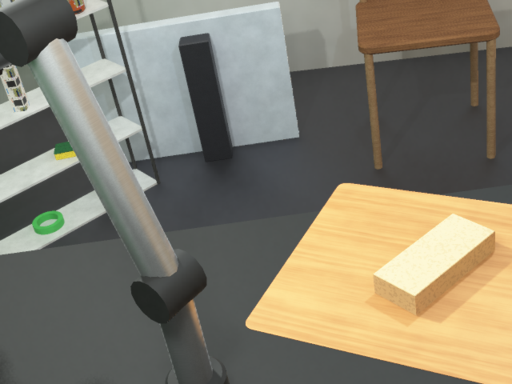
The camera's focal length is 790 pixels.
Next, the distance between pixel [2, 161] and the box at [434, 263]. Use inches. Answer: 102.0
Next, the distance between pixel [486, 150] and pixel [39, 44]. Use inches. Answer: 88.6
Next, the distance between pixel [486, 246] and pixel [70, 91]. Use inches. Answer: 22.8
Next, the distance between pixel [354, 123] and pixel [434, 238]. Use inches. Answer: 79.9
In this picture, how far from the camera is the box at [434, 263] (inches)? Answer: 39.2
Is pixel [2, 161] less than 80 in out from the lens? Answer: No
If I'm looking through this camera, how far away is pixel [486, 246] (inches)? Answer: 40.5
Which is the far one, pixel [486, 150] or pixel [39, 44]? Answer: pixel [486, 150]
